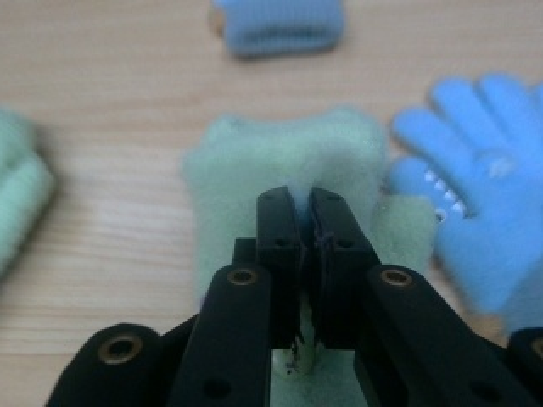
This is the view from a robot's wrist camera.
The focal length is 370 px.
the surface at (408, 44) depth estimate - 18 cm
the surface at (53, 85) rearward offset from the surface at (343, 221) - 11 cm
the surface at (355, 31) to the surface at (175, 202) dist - 12 cm
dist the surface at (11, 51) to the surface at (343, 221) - 23 cm
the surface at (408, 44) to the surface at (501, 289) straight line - 12 cm
